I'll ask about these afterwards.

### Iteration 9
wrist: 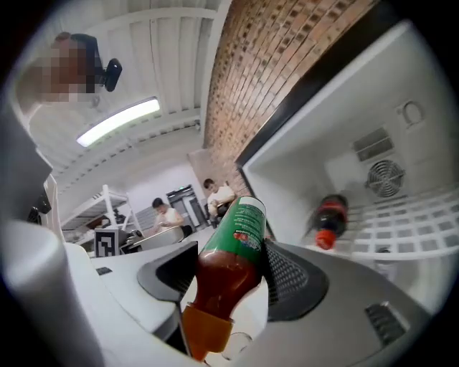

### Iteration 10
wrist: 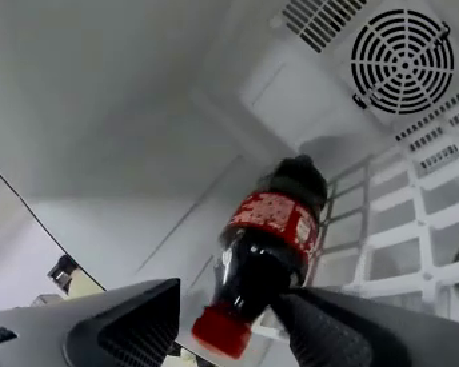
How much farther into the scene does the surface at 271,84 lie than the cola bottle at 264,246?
0.09 m
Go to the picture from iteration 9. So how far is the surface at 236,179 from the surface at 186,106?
1.67 m
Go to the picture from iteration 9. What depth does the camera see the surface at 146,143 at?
1.84 m
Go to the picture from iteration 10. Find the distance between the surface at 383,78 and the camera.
0.12 m
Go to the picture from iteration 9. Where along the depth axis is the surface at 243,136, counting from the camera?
0.93 m
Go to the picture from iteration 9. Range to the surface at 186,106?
1.67 m
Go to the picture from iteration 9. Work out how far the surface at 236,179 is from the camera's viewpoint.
1.44 m
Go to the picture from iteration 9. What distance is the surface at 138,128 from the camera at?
1.44 m
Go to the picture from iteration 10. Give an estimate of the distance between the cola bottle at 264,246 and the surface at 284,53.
0.17 m
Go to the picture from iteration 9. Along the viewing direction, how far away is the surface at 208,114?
1.47 m
